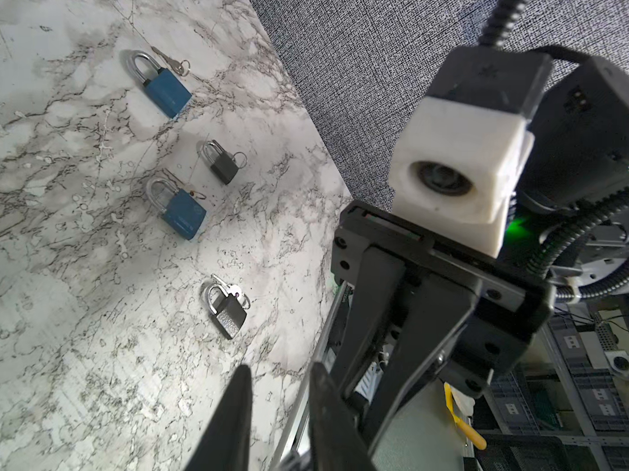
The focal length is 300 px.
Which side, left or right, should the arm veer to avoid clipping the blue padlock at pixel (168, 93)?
right
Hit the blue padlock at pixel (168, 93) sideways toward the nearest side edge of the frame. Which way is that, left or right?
left
